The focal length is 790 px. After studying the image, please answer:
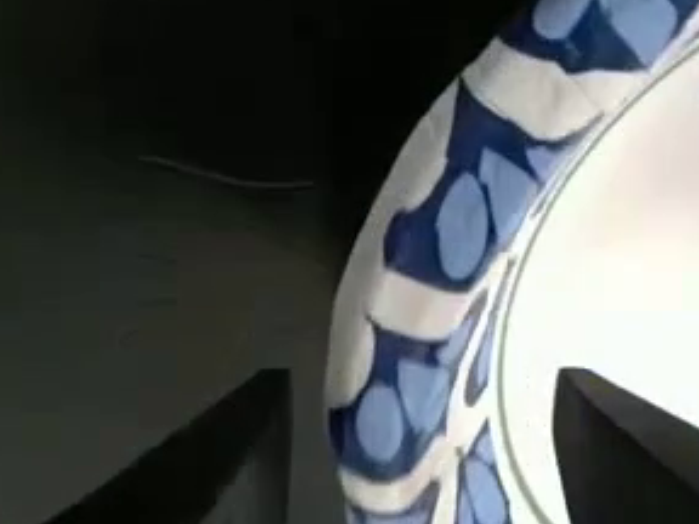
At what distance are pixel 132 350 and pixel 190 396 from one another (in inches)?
0.54

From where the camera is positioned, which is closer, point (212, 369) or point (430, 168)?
point (430, 168)

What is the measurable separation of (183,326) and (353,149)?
0.045 m

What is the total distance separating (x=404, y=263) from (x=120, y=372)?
0.267ft

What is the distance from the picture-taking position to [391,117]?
0.125 metres

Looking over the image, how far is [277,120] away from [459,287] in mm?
53

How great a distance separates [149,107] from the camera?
12.5 cm

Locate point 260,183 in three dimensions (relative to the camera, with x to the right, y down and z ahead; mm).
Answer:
(-14, -13, 129)

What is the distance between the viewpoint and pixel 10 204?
0.132 m

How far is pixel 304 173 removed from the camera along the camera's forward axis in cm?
13.1

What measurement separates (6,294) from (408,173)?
8.9cm

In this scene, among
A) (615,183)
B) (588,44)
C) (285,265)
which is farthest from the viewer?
(285,265)

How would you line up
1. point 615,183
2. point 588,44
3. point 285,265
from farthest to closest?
point 285,265 → point 615,183 → point 588,44

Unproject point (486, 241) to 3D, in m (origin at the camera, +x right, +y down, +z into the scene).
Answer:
(0.014, -0.002, 0.083)

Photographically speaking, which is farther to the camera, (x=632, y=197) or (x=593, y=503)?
(x=632, y=197)

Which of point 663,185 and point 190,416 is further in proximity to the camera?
point 190,416

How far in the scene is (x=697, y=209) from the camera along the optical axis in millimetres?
120

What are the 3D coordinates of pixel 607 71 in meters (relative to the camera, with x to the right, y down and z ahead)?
(0.025, -0.018, 0.076)

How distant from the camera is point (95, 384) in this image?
0.147m

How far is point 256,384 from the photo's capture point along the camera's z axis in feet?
0.321

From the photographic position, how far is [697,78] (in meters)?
0.108

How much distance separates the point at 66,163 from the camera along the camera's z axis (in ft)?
0.422

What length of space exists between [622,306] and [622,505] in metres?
0.049
